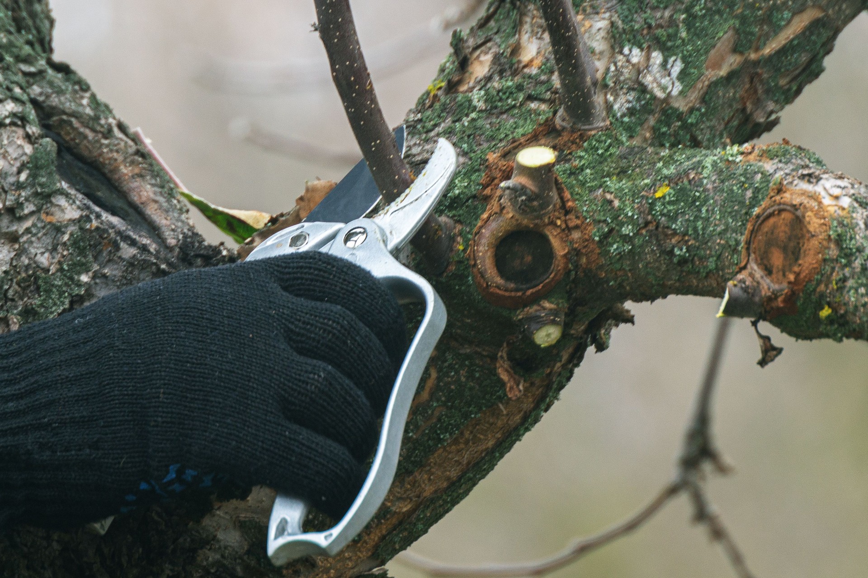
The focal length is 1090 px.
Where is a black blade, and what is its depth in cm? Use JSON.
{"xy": [351, 193], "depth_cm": 52.9}
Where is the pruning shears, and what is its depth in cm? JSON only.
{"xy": [407, 285], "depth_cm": 47.5}
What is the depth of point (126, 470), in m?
0.45
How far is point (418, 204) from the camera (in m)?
0.49
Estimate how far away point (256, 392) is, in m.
0.45
